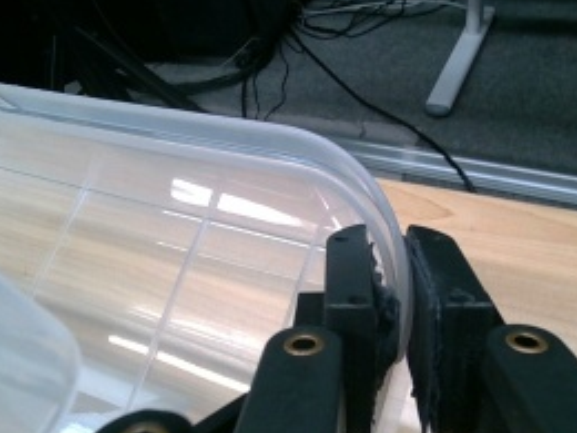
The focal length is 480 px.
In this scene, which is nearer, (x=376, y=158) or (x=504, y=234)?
(x=504, y=234)

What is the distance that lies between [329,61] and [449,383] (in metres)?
1.570

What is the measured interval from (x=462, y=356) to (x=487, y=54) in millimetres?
1507

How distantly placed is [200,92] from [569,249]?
1.488 meters

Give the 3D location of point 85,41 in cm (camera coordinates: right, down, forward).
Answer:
(-48.3, -42.2, 123.9)

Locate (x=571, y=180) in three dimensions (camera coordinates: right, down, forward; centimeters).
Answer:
(65.0, -8.3, 104.0)

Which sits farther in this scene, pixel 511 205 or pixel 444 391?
pixel 511 205

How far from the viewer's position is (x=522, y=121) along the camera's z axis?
1192 mm

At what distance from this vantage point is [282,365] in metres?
0.066

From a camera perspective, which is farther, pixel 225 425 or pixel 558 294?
pixel 558 294

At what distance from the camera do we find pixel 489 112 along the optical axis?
1.236 metres

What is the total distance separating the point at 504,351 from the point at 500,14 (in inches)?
66.69

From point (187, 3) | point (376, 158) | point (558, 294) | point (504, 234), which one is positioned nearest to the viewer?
point (558, 294)

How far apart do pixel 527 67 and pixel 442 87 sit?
260mm

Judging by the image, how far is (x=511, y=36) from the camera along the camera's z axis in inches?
55.28

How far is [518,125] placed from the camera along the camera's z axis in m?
1.185

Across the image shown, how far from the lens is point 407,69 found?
4.686 ft

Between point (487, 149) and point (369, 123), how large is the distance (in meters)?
0.332

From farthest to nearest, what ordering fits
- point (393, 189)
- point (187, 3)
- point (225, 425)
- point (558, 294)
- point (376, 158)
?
1. point (187, 3)
2. point (376, 158)
3. point (393, 189)
4. point (558, 294)
5. point (225, 425)

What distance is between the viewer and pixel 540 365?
6.1 centimetres

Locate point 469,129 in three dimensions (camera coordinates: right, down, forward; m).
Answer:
(0.471, -0.226, 1.214)

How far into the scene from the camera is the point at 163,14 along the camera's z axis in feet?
5.080

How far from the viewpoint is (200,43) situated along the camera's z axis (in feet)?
5.315
